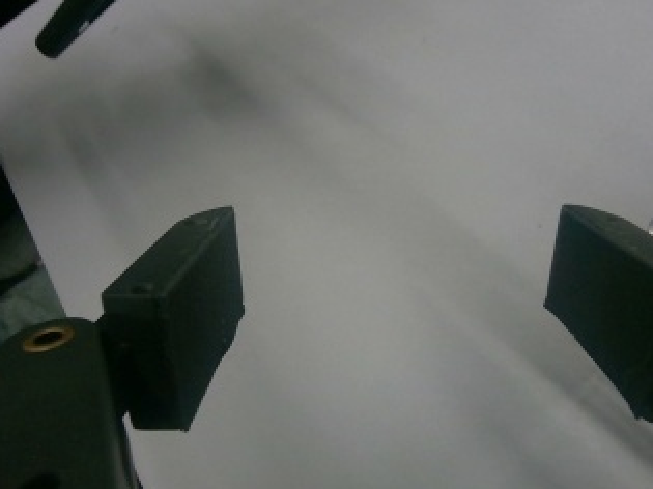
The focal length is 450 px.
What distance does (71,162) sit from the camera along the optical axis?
0.32 meters

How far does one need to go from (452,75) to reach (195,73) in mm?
183

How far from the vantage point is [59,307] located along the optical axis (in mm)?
292

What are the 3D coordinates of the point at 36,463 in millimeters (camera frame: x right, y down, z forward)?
(-32, 24, 52)

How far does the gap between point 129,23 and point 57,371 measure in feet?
1.33

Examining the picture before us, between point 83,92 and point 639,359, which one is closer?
point 639,359

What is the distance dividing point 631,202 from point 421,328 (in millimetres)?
95

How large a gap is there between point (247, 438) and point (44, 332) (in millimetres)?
123

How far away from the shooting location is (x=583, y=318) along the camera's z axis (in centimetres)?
8.8

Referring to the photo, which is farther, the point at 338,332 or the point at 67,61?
the point at 67,61

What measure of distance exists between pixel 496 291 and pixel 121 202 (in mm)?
223

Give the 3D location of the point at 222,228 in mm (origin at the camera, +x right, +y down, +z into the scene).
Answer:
(-21, -3, 95)

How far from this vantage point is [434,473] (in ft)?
0.48

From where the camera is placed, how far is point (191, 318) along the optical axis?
81 mm

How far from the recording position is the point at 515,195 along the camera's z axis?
0.604 ft

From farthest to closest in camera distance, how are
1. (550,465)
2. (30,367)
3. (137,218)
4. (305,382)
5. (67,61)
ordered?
(67,61), (137,218), (305,382), (550,465), (30,367)

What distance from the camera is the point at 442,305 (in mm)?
174

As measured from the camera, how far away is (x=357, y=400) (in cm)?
16.9

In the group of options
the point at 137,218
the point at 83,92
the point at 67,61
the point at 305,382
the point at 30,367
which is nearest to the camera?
the point at 30,367

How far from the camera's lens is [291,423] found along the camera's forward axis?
0.574 ft

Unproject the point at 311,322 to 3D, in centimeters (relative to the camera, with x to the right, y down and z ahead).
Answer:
(-0.6, 3.3, 19.2)

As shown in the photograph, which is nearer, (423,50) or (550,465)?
(550,465)
